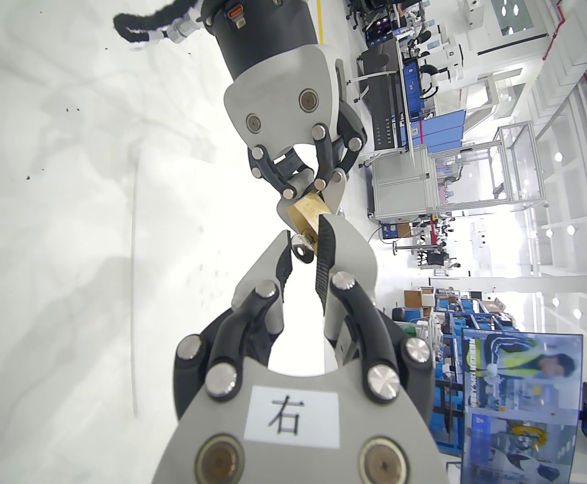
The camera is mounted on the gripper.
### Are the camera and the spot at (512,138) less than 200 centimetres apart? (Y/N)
N

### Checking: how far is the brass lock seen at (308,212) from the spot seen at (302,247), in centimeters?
2.5 centimetres

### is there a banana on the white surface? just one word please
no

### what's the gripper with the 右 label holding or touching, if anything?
it has a small, shiny metal piece at its fingertips, right by a brass-colored block.

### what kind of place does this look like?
it looks like a big, bright indoor workspace or lab with equipment and screens in the background.

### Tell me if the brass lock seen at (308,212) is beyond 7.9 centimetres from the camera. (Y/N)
Y

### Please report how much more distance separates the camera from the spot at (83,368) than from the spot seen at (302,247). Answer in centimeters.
3.8 centimetres

